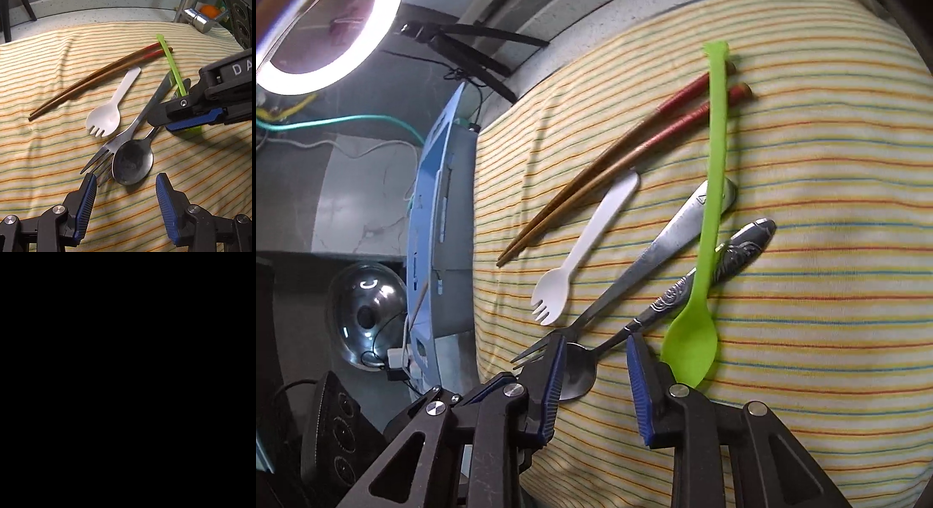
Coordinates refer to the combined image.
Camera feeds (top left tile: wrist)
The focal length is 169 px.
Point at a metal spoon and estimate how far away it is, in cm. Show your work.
Location: (132, 161)
Opposite edges: (117, 150), (153, 158)
Size in pixels = sqrt((153 - 117)^2 + (158 - 150)^2) = 37 px
Physical size: about 3.4 cm
Depth = focal length * physical size / size in pixels = 169 * 3.4 / 37 = 15.5 cm
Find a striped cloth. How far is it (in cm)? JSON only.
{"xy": [33, 143], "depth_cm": 14.4}
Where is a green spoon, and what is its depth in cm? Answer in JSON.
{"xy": [173, 69], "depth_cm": 20.4}
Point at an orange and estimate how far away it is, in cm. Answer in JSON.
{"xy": [208, 9], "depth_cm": 39.3}
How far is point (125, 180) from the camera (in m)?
0.139
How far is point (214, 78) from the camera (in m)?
0.082
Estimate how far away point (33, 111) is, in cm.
15.7
